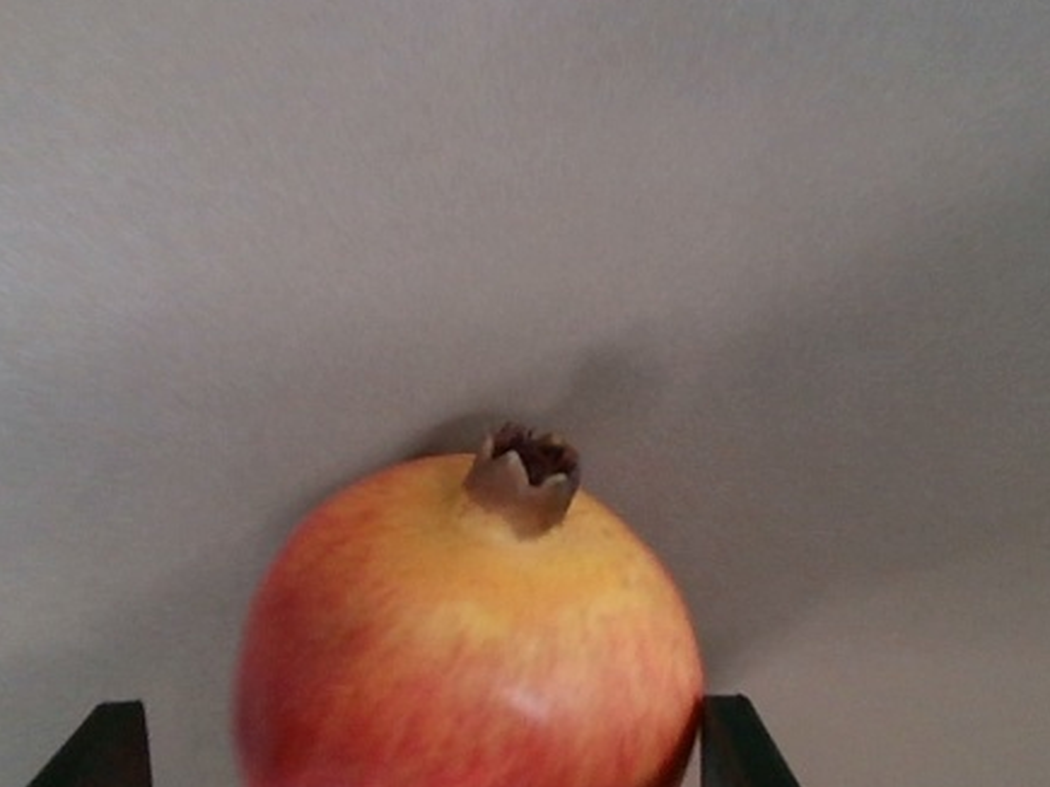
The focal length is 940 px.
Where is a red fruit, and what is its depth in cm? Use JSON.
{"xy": [467, 706], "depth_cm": 12.2}
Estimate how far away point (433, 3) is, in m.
0.156
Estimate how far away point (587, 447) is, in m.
0.178
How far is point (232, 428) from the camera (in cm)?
17.5
